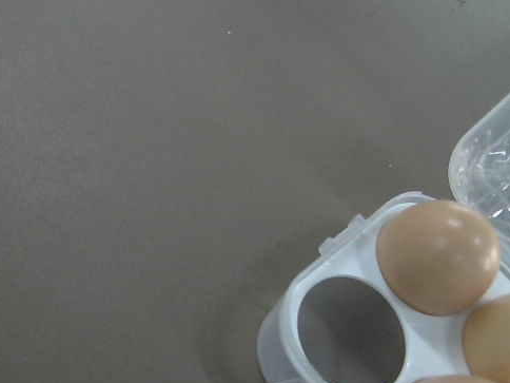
Any idea how wide one of the eggs is (m)? Answer: Approximately 0.041 metres.
